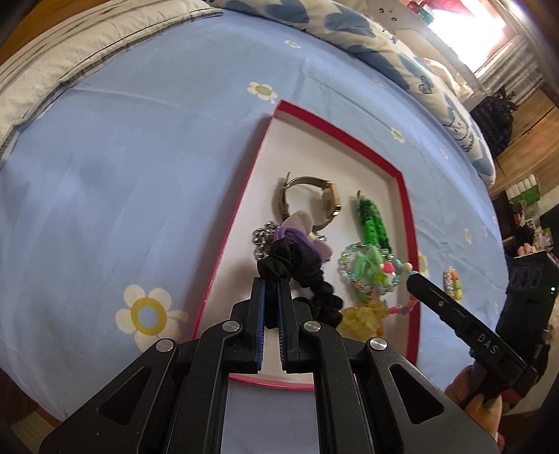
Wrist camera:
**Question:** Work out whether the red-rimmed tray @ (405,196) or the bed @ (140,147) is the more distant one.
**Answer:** the red-rimmed tray

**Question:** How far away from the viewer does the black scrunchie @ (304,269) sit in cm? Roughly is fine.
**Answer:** 15 cm

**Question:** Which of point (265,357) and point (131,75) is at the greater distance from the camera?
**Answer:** point (131,75)

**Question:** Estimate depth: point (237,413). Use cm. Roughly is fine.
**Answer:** 11 cm

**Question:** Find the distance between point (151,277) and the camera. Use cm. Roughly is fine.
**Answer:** 13 cm

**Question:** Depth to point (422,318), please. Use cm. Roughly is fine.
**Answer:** 22 cm

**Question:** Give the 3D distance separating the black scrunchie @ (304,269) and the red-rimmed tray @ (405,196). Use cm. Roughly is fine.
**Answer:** 22 cm

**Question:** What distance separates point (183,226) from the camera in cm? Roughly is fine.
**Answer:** 15 cm

